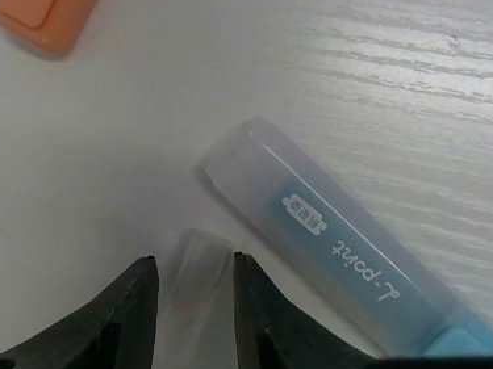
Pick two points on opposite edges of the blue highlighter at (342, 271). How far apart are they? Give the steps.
Physical span ≈ 2.6 cm
Opposite edges: (320, 295), (384, 227)
Span in the image = sqrt((384 - 320)^2 + (295 - 227)^2) = 93 px
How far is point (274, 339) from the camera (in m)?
0.086
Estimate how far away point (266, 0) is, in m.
0.141
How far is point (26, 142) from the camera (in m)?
0.154
